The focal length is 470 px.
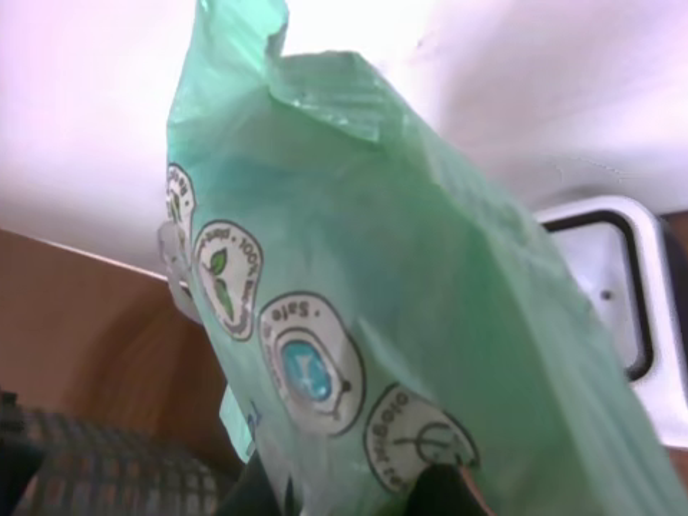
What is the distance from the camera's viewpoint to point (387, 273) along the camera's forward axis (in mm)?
78

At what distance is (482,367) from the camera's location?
7.7cm

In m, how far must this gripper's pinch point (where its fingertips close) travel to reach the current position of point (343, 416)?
0.028

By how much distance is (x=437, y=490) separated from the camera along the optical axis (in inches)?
2.38

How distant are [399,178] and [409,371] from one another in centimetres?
3.3

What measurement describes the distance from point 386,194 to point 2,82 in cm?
46.5

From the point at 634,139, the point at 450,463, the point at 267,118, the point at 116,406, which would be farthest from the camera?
the point at 116,406

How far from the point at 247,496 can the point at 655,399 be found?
215 millimetres

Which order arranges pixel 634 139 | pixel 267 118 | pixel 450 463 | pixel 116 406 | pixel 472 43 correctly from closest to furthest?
1. pixel 450 463
2. pixel 267 118
3. pixel 472 43
4. pixel 634 139
5. pixel 116 406

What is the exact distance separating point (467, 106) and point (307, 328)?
0.214m

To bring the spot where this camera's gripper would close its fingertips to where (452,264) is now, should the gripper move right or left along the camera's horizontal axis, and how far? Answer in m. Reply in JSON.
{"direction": "right", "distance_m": 0.019}

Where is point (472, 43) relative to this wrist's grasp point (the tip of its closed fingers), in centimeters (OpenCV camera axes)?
(6.0, -13.5, 12.1)

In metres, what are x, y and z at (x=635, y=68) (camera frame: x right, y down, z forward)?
(0.129, -0.084, 0.204)

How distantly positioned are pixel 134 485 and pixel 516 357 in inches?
19.73

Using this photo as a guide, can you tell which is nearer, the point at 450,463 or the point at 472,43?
the point at 450,463

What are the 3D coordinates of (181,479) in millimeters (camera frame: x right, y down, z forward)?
(-177, 241, 505)

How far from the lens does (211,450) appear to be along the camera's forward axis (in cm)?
63.6

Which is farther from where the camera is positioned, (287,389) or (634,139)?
(634,139)

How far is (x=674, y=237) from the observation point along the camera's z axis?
25.2 centimetres

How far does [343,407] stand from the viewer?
0.228 ft

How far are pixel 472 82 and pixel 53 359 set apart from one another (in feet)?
2.540

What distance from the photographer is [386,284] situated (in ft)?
0.254

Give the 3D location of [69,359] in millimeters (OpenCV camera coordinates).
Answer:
(-447, 164, 754)

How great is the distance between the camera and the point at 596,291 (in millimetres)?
233

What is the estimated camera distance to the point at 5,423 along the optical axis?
440 millimetres

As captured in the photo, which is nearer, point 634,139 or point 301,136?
point 301,136

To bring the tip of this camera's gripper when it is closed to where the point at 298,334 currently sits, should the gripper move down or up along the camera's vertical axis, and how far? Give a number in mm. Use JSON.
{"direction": "up", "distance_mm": 22}
